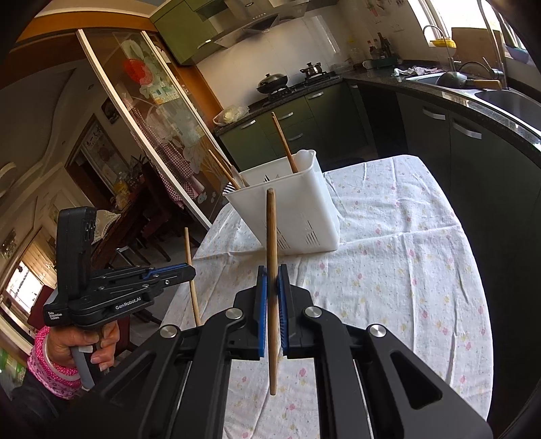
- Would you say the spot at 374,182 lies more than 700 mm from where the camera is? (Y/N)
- N
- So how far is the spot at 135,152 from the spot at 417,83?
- 3187 mm
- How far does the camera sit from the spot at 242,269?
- 403 mm
